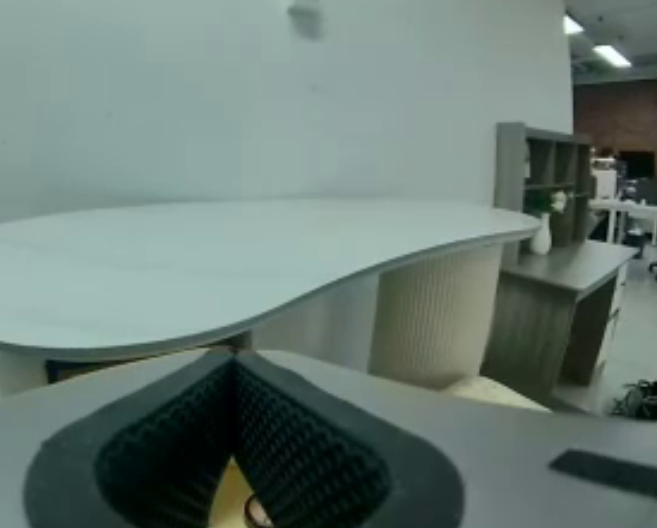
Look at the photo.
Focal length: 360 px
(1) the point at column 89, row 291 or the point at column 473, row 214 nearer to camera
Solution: The point at column 89, row 291
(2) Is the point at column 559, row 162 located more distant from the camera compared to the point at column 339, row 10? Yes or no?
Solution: Yes
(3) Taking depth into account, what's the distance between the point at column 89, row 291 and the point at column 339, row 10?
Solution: Approx. 102.9 centimetres
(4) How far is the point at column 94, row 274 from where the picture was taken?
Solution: Approx. 32.3 centimetres
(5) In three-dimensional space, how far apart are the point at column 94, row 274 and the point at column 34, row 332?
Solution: Approx. 12.7 centimetres
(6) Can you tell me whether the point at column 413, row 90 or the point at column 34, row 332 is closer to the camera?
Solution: The point at column 34, row 332
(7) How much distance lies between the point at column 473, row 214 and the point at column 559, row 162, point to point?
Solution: Approx. 129.2 centimetres
